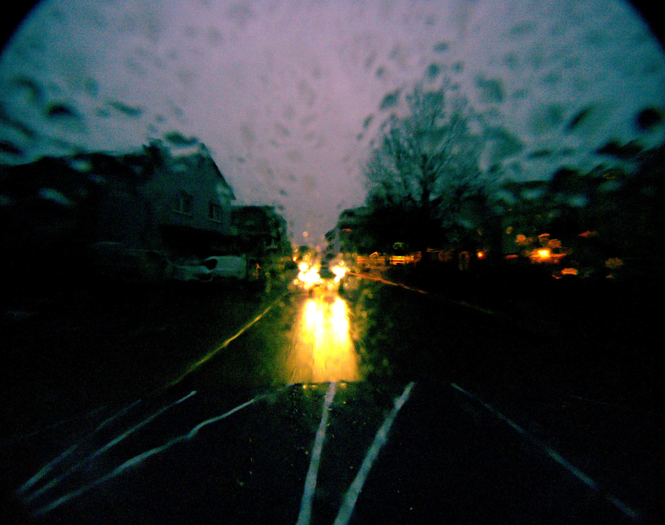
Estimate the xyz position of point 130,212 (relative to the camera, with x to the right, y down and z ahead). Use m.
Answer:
(-10.67, -2.75, 12.27)

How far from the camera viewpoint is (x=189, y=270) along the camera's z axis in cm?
995

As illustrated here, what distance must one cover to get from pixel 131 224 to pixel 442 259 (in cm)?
1894

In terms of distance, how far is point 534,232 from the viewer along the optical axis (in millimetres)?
31470

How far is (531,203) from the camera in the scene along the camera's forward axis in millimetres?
31396

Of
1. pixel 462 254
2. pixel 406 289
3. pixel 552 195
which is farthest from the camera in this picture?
pixel 552 195

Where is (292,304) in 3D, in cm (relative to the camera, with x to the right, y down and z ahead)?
(-169, 159, 944)

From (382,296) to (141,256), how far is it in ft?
34.0

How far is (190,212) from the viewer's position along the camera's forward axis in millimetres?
14603

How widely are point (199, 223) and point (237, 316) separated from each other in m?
10.8

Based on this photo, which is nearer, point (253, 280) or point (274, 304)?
point (274, 304)

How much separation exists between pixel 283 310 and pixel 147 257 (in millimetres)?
6397

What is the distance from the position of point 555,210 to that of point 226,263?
38031mm

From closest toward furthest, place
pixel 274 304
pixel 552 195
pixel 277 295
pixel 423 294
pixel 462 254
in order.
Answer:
1. pixel 274 304
2. pixel 423 294
3. pixel 277 295
4. pixel 462 254
5. pixel 552 195

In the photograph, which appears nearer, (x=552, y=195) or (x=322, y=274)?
(x=322, y=274)

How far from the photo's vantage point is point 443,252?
16340 millimetres

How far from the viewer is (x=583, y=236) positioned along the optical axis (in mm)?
23062

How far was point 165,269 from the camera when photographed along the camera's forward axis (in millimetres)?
9472

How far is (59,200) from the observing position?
13.4 m

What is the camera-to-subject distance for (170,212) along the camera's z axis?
42.5ft

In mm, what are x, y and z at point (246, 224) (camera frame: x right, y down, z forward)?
(-10896, -5093, 29260)

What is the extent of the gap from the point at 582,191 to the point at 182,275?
34544 millimetres

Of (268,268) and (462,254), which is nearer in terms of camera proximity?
(462,254)
